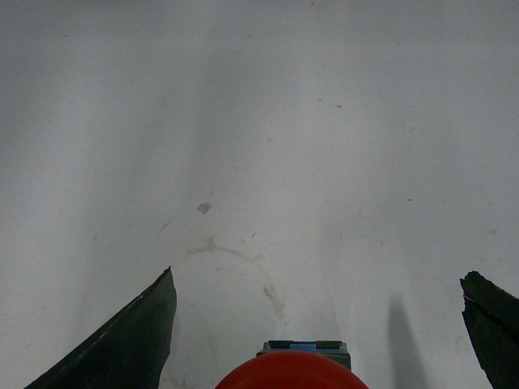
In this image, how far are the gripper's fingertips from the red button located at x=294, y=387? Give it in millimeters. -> 37 mm
